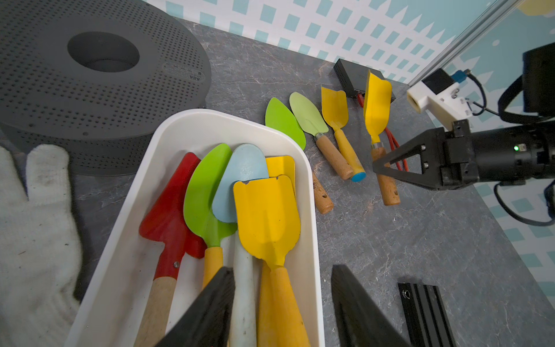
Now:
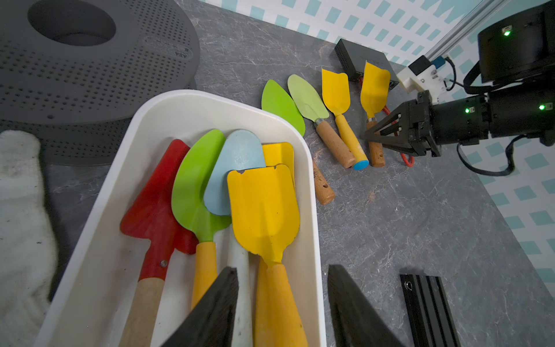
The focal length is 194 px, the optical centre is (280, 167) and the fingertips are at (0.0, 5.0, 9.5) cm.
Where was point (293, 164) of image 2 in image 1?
[294, 176]
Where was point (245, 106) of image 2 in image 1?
[251, 123]
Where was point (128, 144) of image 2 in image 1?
[149, 157]
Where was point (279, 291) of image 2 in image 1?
[281, 292]
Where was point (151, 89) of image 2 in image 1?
[169, 108]
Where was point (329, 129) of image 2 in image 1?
[328, 143]
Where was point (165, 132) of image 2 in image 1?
[180, 145]
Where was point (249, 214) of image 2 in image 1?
[253, 222]
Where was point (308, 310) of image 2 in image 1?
[309, 313]
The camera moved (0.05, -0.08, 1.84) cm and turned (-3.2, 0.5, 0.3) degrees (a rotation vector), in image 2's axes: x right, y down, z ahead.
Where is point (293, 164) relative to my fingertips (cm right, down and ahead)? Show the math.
In image 1: (294, 176)
Lens distortion: small
Without the rotation = (294, 176) rotated by (3.2, -0.5, -0.3) degrees = (292, 165)
Disparity in x = 292 - 293 = -1 px, too small to triangulate
Estimated depth ≈ 22.6 cm
Right of the camera = (x - centre x) * depth / focal length = (293 - 280) * 22.6 / 194 = 1.5 cm
Down from the camera = (y - centre y) * depth / focal length = (164 - 167) * 22.6 / 194 = -0.3 cm
From the fingertips = (right, down, depth) - fingertips = (1.5, -0.3, 22.6) - (0.0, 5.0, 9.5) = (1.5, -5.3, 13.1) cm
Would the fingertips close on that exact spot? no
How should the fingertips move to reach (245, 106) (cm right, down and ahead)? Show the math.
In image 1: (251, 123)
Lens distortion: small
Without the rotation = (251, 123) rotated by (3.2, -0.5, -0.3) degrees = (249, 112)
Disparity in y = 112 - 106 = 6 px, too small to triangulate
Estimated depth ≈ 20.2 cm
Right of the camera ≈ -3.6 cm
Down from the camera ≈ -6.0 cm
From the fingertips = (right, down, depth) - fingertips = (-3.6, -6.0, 20.2) - (0.0, 5.0, 9.5) = (-3.6, -11.0, 10.7) cm
Would the fingertips close on that exact spot? no
